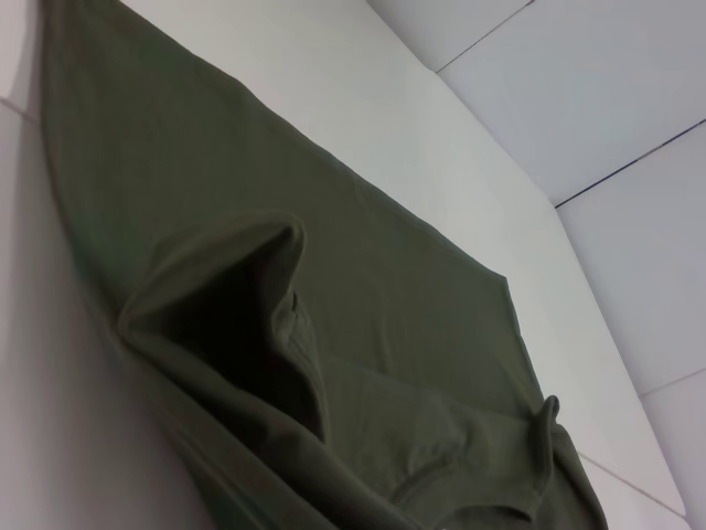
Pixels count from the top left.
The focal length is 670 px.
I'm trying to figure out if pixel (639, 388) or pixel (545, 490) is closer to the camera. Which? Pixel (545, 490)
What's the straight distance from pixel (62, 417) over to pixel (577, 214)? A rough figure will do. ~112 cm
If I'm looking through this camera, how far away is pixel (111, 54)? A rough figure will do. ~36 cm
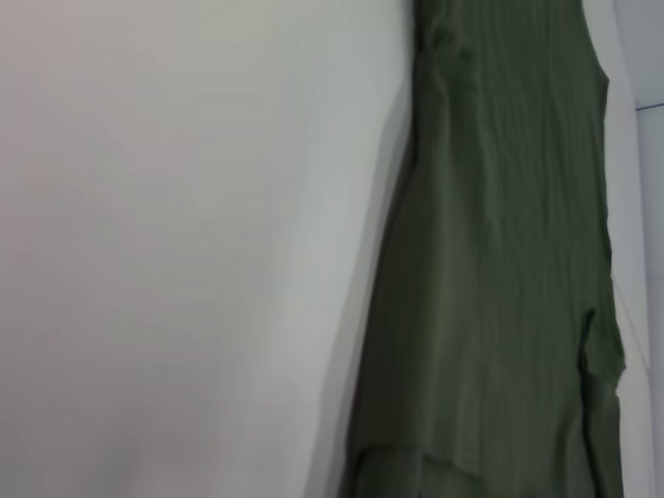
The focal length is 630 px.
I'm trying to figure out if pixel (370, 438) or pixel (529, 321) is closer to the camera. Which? Pixel (370, 438)
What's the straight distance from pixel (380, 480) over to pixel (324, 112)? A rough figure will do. ~13 cm
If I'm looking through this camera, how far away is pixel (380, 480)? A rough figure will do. ~21 cm
